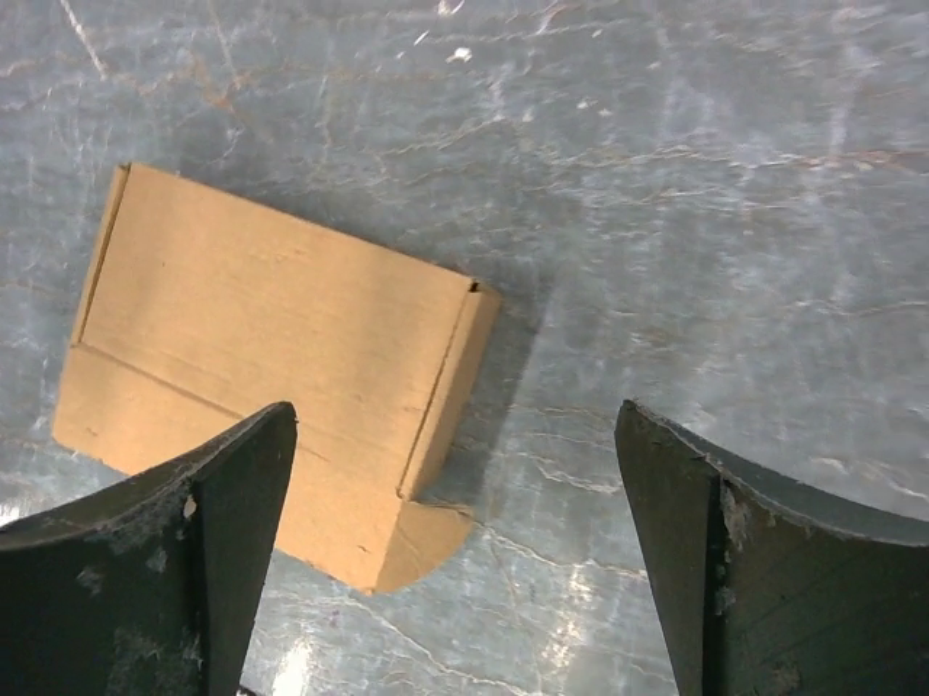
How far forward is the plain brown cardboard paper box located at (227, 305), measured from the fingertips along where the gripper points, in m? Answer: The plain brown cardboard paper box located at (227, 305): 0.091 m.
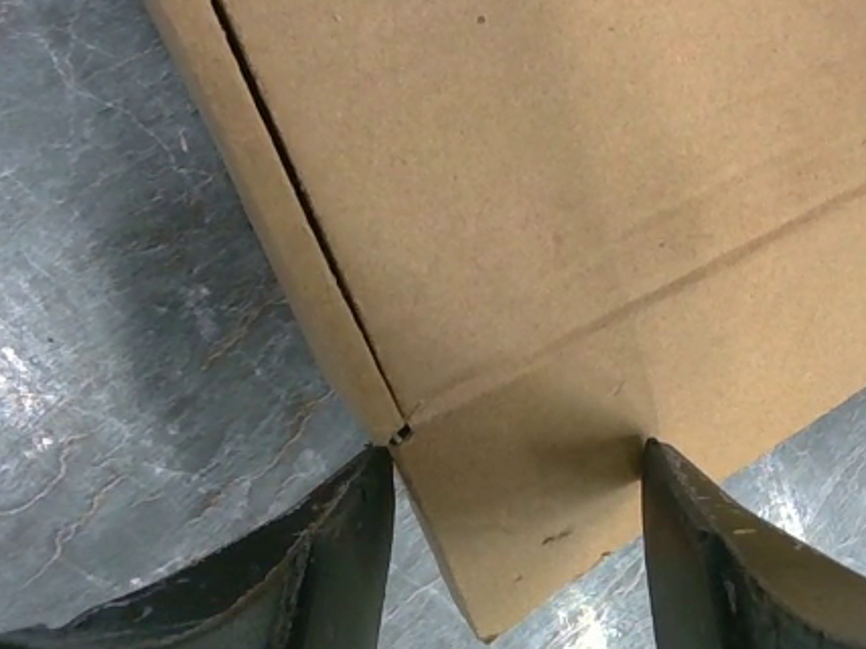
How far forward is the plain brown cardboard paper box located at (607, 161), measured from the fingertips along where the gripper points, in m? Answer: The plain brown cardboard paper box located at (607, 161): 0.023 m.
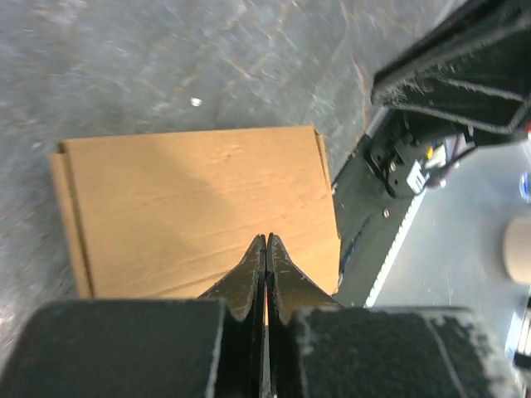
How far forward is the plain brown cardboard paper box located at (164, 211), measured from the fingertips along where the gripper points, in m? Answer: The plain brown cardboard paper box located at (164, 211): 0.036 m.
